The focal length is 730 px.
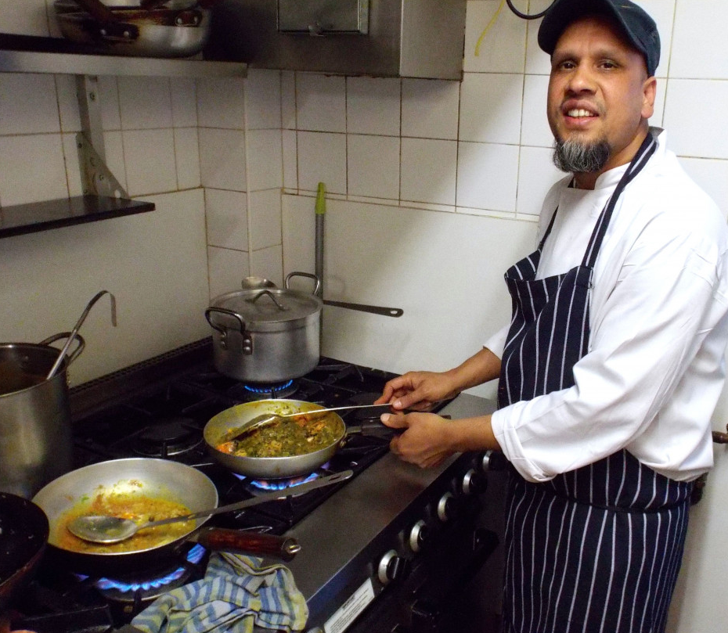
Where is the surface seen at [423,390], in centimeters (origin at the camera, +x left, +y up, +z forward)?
(-11, -14, 136)

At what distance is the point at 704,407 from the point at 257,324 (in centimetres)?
80

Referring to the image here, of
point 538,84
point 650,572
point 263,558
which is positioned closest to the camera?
point 263,558

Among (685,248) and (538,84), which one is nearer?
(685,248)

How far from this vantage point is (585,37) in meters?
1.05

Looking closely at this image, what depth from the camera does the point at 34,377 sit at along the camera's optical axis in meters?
1.15

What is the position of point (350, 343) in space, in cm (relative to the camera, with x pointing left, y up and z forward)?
(3, -7, 180)

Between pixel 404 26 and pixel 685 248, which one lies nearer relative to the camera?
pixel 685 248

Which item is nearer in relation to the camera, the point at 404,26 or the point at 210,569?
the point at 210,569

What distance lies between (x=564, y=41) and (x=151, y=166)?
918 mm

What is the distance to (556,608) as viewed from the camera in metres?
1.16

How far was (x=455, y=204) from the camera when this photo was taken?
156cm

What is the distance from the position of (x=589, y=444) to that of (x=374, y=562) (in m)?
0.36

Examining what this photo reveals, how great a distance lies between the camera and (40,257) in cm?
138

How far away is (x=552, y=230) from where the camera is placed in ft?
4.14

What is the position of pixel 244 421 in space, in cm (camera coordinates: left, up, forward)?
(22, -19, 134)

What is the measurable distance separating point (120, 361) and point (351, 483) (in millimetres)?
665

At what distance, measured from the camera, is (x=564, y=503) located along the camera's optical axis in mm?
1141

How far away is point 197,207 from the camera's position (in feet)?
5.66

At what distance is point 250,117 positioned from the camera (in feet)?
5.35

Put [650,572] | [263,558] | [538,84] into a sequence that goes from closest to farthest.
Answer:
1. [263,558]
2. [650,572]
3. [538,84]

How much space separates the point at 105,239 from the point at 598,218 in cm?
97

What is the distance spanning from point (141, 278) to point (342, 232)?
0.47 meters
